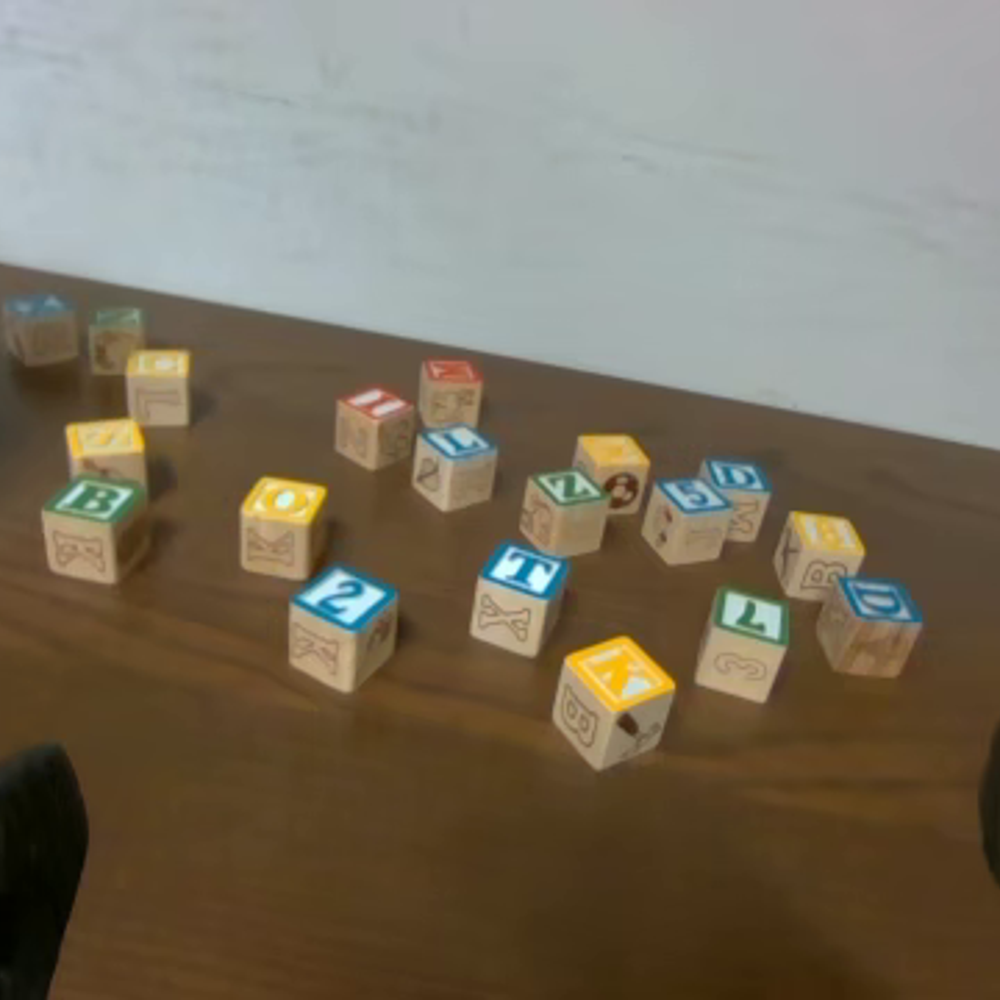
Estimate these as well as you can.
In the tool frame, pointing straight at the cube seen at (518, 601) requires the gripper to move down.
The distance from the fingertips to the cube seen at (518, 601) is 25.6 cm.
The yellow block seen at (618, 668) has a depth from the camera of 31.5 cm.
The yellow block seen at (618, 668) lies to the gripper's right.
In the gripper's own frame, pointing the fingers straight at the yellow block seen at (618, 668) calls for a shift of 3.1 cm right and 11.4 cm down.
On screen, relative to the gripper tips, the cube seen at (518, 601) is higher.
